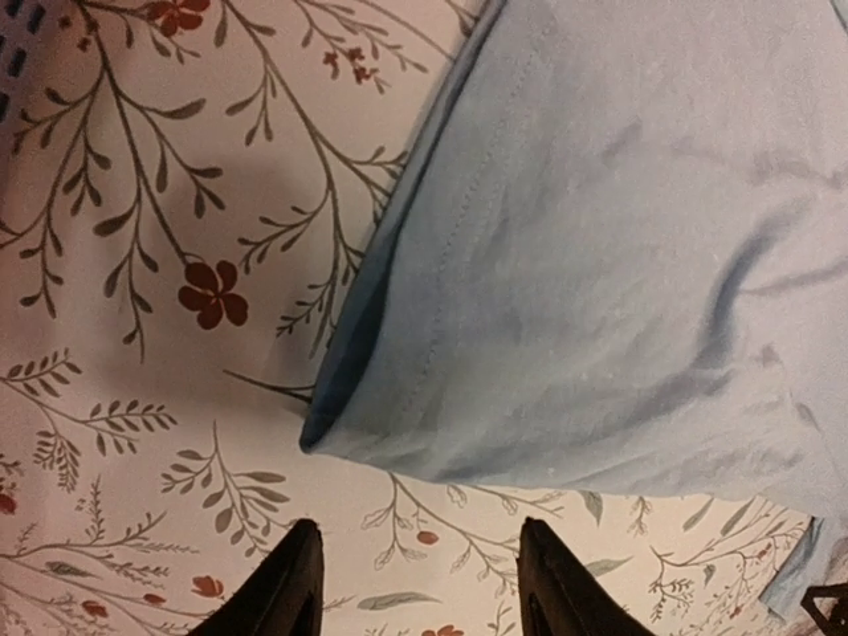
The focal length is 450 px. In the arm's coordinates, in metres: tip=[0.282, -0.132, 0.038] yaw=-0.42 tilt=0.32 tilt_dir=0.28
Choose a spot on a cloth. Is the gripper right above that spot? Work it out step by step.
Cloth: pixel (599, 251)
Where the gripper would land: (390, 456)
Offset right in the image ≈ 0.066 m
Offset up in the image ≈ 0.059 m
Image right, in the arm's axes = (cos(yaw), sin(yaw)) = (cos(-0.42), sin(-0.42)) = (0.913, -0.408)
Image up, in the arm's axes = (-sin(yaw), cos(yaw)) = (0.408, 0.913)
Move = offset right × image right + offset up × image up = 0.066 × (0.913, -0.408) + 0.059 × (0.408, 0.913) = (0.084, 0.027) m
Target = tip + move = (0.282, -0.132) + (0.084, 0.027) = (0.366, -0.105) m
Length of the move = √(0.084² + 0.027²) = 0.088 m
Lined up (within 0.02 m)? 0.088 ≥ 0.02, so no
